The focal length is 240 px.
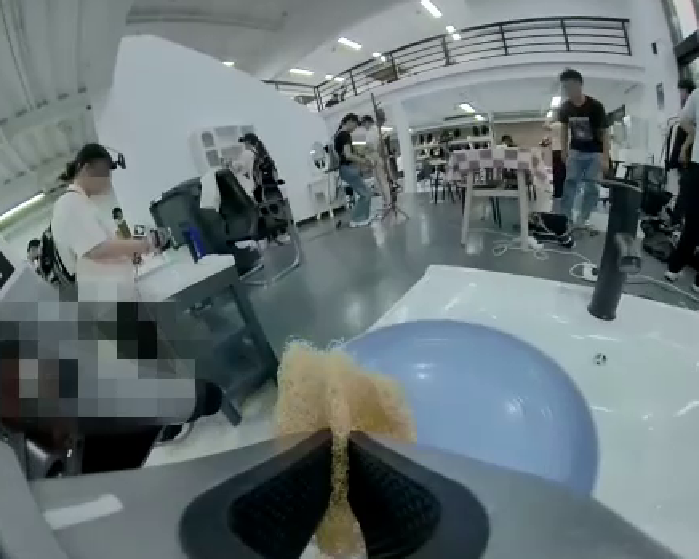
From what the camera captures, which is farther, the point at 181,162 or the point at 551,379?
the point at 181,162

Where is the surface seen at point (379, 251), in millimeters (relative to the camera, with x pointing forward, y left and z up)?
(2244, -280, 262)

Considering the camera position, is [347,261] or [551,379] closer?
[551,379]

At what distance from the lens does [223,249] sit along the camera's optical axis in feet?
6.59

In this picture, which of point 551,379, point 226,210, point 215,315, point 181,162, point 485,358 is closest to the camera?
point 551,379

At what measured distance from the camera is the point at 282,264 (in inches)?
92.85

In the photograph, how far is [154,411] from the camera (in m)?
0.09

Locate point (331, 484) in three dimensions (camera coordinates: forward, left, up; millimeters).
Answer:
(87, 7, -93)

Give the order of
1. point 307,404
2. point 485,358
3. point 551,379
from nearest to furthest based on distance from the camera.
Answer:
1. point 307,404
2. point 551,379
3. point 485,358

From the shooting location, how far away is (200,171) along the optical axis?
2.75 m

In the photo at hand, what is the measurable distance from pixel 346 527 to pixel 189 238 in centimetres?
131.8

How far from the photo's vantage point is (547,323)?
0.27 metres

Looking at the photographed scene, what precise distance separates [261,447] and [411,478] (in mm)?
57

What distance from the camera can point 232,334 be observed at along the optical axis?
106.2 cm

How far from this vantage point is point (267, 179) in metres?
2.74

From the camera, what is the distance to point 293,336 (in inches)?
52.98

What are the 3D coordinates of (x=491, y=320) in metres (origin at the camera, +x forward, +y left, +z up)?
(0.307, -0.198, -0.052)

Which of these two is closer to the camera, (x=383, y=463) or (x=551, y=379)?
(x=383, y=463)

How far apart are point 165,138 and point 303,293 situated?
2.67 metres

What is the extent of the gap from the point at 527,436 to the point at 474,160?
1.78m

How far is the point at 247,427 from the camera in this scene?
0.98 metres

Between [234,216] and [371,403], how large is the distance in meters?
2.06

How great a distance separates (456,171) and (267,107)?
11.241 feet
